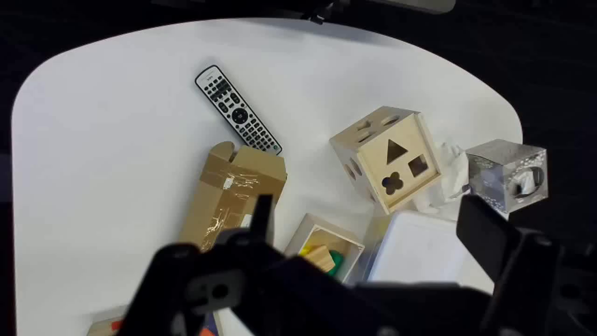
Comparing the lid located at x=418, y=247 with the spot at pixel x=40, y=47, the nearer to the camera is the lid located at x=418, y=247.
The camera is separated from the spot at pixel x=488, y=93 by 78.7cm.
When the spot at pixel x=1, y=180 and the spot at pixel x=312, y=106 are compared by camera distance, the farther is the spot at pixel x=1, y=180.
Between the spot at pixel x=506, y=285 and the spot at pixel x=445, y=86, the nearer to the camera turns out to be the spot at pixel x=506, y=285.
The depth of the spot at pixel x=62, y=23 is 120.9cm.
